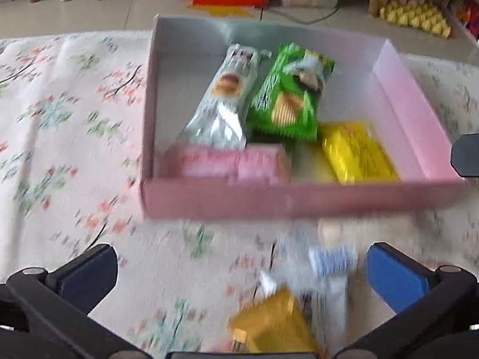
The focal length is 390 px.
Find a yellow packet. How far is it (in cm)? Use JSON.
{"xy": [356, 158], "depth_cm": 29.7}
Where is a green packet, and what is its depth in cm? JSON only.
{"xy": [284, 106], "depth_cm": 29.9}
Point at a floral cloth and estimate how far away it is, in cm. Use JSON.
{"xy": [4, 160], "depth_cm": 27.1}
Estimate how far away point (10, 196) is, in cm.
25.2
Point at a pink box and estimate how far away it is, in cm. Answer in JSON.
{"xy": [371, 84], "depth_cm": 40.2}
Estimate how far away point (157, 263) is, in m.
0.241
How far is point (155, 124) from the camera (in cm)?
31.0
